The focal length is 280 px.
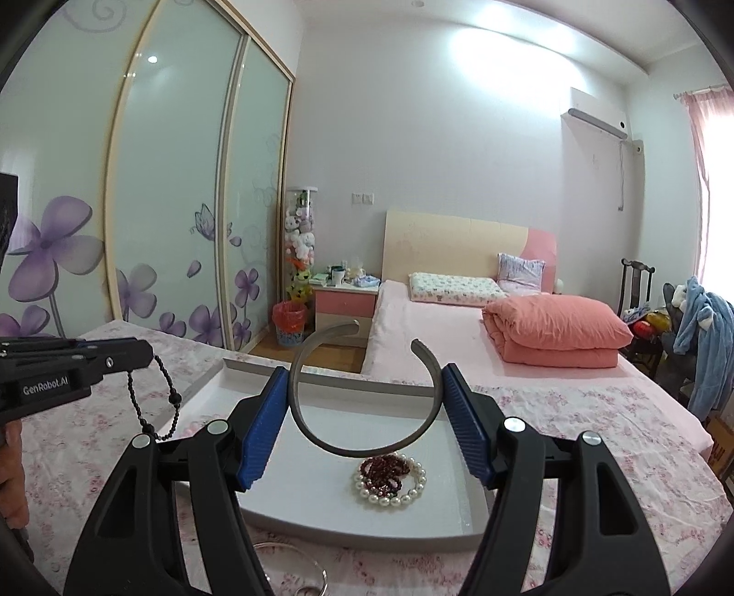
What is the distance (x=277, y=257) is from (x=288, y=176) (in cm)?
69.9

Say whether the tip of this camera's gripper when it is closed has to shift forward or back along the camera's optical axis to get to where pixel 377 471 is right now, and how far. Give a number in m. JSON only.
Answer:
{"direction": "forward", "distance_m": 0.098}

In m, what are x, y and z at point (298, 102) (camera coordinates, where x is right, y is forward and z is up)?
(-0.593, 1.999, 1.714)

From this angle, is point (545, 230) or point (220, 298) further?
point (545, 230)

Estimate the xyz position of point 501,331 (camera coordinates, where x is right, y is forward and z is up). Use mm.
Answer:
(652, 1255, -162)

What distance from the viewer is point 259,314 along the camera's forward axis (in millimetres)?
2065

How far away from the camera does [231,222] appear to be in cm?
155.6

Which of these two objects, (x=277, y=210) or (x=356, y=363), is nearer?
(x=356, y=363)

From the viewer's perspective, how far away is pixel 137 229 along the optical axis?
0.850m

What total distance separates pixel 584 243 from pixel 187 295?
3.063 meters

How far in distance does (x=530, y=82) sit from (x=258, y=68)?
229.8 cm

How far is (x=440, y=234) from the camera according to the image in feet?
6.913

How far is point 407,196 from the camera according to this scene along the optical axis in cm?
213.0

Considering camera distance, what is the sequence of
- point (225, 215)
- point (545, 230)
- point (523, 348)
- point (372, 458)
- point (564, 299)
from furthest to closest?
point (545, 230)
point (225, 215)
point (564, 299)
point (523, 348)
point (372, 458)

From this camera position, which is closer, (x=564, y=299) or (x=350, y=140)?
(x=564, y=299)

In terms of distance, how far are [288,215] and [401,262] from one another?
94.8 cm

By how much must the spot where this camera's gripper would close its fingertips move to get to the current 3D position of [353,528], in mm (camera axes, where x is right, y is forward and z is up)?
(-12, 43, -150)

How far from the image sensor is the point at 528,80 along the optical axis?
1684 mm

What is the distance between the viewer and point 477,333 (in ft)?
4.488

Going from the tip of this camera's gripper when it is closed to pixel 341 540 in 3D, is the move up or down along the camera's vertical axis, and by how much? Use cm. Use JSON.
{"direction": "down", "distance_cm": 13.6}

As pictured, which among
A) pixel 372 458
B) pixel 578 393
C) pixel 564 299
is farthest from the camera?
pixel 564 299

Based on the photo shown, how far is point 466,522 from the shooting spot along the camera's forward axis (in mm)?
172

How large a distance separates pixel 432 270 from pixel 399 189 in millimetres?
697

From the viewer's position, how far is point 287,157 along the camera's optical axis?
7.013 ft

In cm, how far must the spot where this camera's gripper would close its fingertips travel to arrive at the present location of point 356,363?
180.3

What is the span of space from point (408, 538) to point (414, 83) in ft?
8.686

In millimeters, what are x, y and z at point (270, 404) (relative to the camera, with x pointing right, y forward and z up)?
(-34, 92, -38)
